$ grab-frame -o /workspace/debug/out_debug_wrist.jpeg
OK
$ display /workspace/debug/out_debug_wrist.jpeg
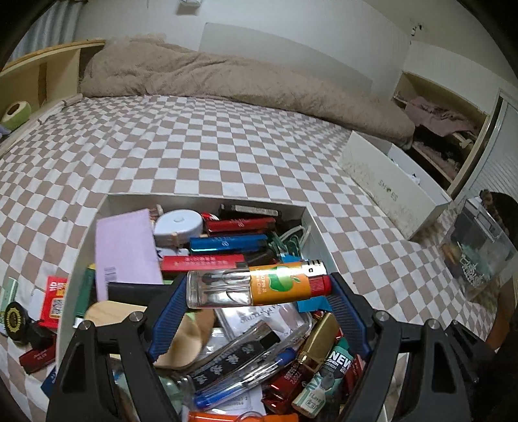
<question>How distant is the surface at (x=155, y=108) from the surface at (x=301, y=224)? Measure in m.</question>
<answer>Estimated: 0.624 metres.</answer>
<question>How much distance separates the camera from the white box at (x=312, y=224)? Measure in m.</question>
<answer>Maybe 0.252 metres.</answer>
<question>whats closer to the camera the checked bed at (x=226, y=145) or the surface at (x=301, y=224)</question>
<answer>The surface at (x=301, y=224) is the nearer one.</answer>
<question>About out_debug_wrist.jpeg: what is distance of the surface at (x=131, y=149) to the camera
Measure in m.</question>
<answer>Approximately 0.352 metres.</answer>
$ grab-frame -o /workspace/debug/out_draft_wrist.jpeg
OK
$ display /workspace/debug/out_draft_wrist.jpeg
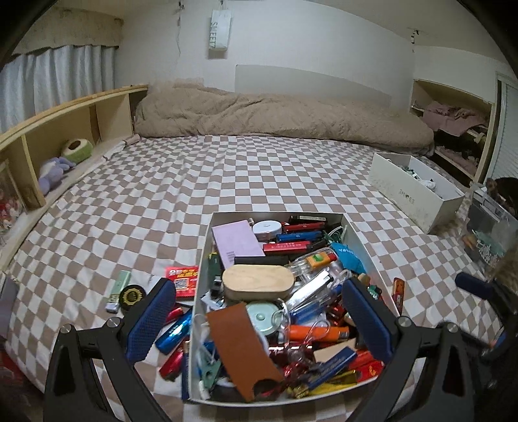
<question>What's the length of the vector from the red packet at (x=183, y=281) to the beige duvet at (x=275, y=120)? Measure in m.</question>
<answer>roughly 0.934 metres</answer>
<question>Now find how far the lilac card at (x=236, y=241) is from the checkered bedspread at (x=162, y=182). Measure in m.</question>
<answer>It comes to 0.379 metres.</answer>
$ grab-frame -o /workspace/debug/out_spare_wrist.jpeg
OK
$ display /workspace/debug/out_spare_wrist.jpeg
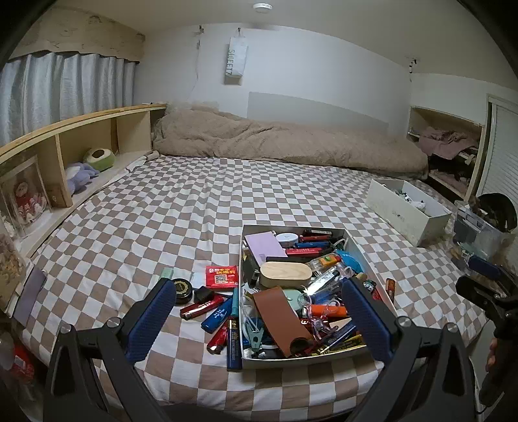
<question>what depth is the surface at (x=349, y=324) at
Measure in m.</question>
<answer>It's 0.251 metres away.</answer>
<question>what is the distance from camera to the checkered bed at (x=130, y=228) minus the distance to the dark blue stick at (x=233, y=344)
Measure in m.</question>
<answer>The checkered bed at (x=130, y=228) is 0.207 metres farther back.</answer>
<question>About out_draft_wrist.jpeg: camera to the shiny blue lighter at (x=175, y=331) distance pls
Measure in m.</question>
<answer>About 0.224 metres.</answer>
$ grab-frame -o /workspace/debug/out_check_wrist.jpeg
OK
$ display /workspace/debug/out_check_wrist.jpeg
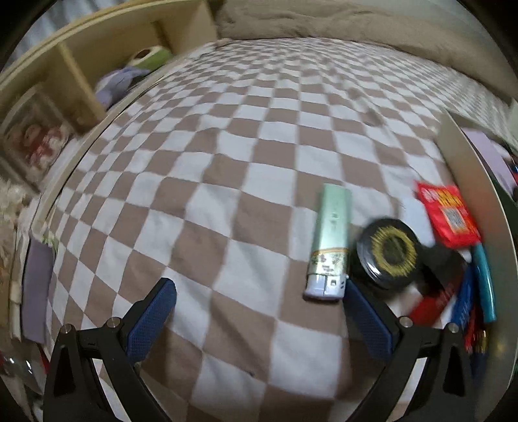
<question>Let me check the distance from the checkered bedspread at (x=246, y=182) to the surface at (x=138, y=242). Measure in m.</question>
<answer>0.101 metres</answer>
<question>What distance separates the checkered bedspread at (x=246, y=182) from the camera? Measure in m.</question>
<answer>0.157 metres or so.</answer>
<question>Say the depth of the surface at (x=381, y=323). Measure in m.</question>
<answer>Around 0.065 metres.</answer>
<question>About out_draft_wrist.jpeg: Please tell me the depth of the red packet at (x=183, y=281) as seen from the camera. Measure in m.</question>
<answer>Approximately 0.288 metres.</answer>
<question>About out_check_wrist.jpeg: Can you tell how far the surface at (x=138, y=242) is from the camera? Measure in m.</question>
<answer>Estimated at 0.140 metres.</answer>
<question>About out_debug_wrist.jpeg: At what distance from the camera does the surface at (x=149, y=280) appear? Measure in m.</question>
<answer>That's 0.147 metres.</answer>
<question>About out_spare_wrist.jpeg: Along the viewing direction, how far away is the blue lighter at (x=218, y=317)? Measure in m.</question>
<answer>About 0.298 metres.</answer>
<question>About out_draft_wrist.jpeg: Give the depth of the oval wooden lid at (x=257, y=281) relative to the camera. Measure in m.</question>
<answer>That's 0.242 metres.</answer>
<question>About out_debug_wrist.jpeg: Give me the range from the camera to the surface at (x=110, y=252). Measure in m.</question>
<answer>It's roughly 0.150 metres from the lens.</answer>
